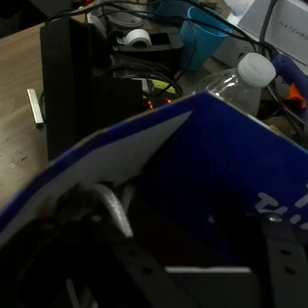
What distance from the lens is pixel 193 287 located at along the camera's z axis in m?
0.09

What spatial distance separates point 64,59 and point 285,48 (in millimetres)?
420

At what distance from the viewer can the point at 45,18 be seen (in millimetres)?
825

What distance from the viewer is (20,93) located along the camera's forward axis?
39.5 centimetres

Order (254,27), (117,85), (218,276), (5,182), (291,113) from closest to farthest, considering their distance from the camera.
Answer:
1. (218,276)
2. (5,182)
3. (117,85)
4. (291,113)
5. (254,27)

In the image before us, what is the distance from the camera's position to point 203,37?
506 millimetres

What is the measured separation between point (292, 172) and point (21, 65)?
38.3 centimetres

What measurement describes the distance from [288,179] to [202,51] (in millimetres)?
395

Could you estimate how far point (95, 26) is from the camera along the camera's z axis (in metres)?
0.44

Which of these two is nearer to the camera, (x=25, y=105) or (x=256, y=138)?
(x=256, y=138)

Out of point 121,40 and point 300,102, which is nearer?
point 121,40

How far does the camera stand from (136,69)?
17.75 inches

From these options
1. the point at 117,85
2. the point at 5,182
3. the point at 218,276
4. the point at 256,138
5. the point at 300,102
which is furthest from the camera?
the point at 300,102

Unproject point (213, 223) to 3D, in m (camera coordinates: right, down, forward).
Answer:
(0.039, 0.046, 0.217)

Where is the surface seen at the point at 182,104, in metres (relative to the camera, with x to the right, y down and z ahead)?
(0.014, -0.026, 0.166)

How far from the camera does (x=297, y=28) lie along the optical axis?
21.66 inches

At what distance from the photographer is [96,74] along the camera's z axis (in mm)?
468

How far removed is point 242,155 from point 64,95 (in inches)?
7.97

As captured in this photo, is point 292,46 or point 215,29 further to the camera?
point 292,46

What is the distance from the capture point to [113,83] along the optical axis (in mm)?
352

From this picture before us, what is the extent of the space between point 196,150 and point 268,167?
3.8cm

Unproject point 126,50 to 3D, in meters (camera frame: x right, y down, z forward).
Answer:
(-0.042, -0.152, 0.461)
